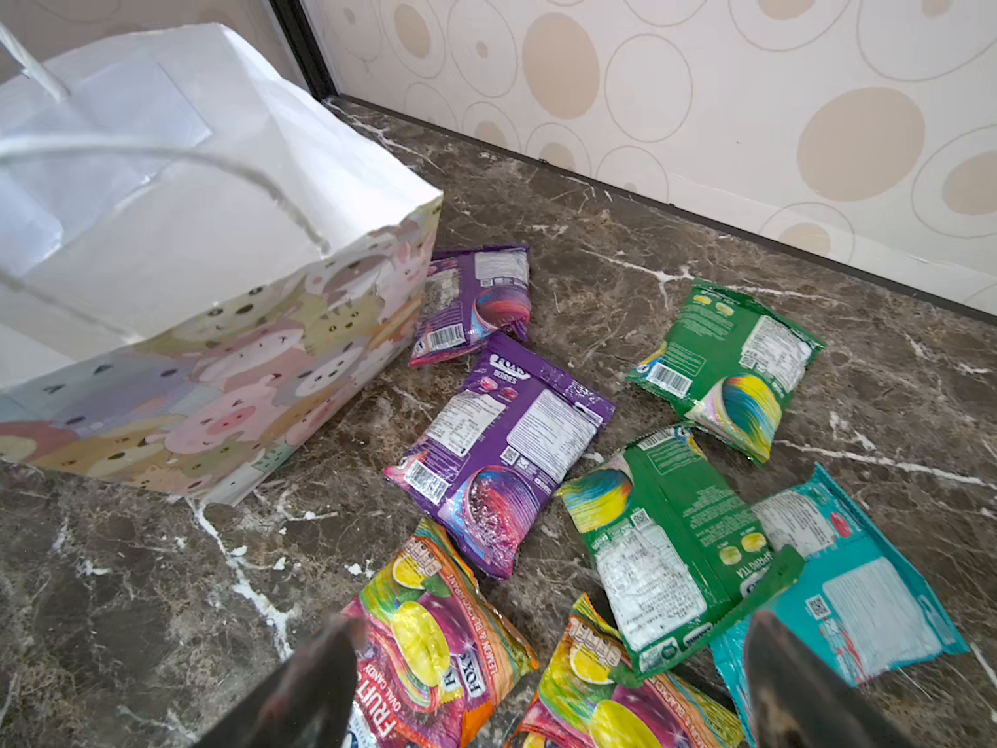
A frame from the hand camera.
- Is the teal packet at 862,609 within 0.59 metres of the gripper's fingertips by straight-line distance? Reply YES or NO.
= YES
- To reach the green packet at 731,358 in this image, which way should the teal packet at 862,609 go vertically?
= up
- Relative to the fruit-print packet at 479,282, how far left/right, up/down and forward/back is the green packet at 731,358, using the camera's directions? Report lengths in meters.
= 0.234 right, 0.073 down, 0.041 back
